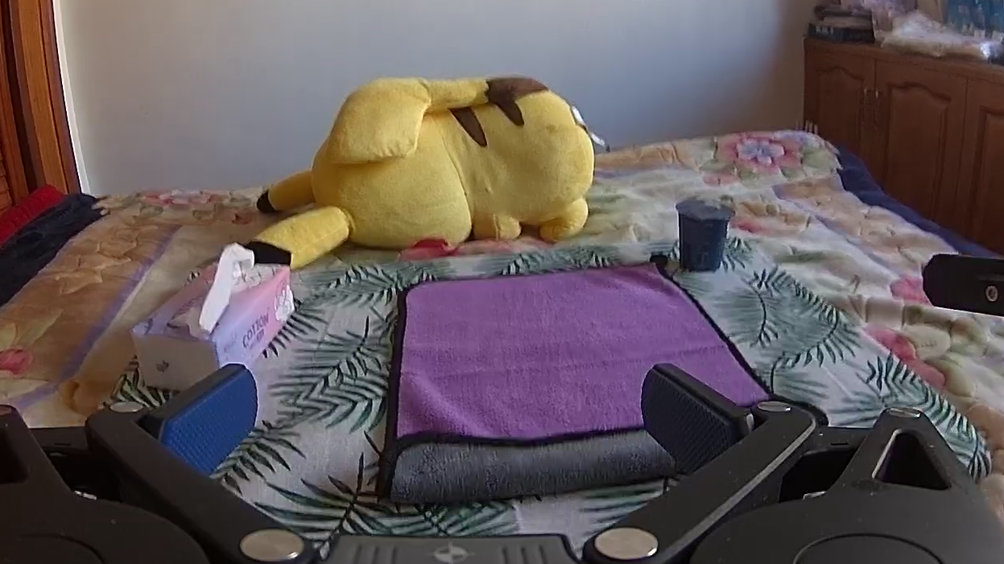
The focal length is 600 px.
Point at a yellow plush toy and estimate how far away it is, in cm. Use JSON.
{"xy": [456, 173], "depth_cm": 76.9}
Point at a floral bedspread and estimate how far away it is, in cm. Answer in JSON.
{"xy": [851, 253], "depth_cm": 65.1}
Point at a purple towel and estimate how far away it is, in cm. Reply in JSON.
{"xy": [553, 350], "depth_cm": 48.0}
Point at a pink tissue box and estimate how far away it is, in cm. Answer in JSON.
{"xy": [221, 335], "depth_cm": 43.0}
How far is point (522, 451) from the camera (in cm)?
35.0
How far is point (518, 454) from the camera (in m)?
0.346
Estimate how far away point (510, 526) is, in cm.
30.6
